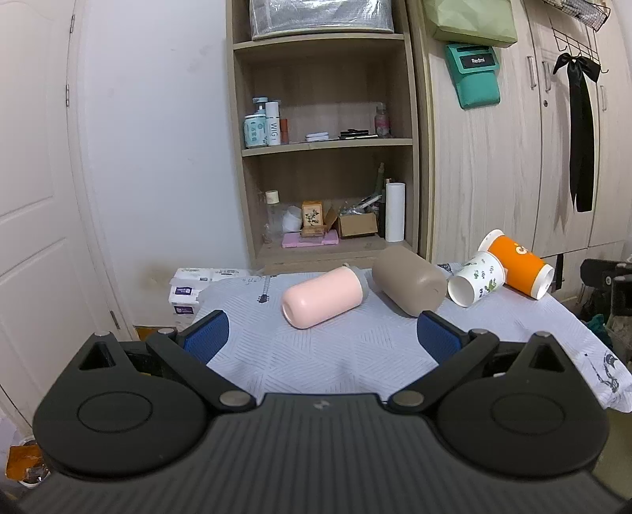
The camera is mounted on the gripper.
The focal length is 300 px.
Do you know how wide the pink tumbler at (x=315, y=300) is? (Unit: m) About 0.059 m.
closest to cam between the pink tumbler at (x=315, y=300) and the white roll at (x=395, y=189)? The pink tumbler.
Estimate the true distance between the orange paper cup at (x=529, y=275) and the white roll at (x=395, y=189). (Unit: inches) About 20.7 in.
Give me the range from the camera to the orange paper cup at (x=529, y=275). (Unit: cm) About 39.4 cm.
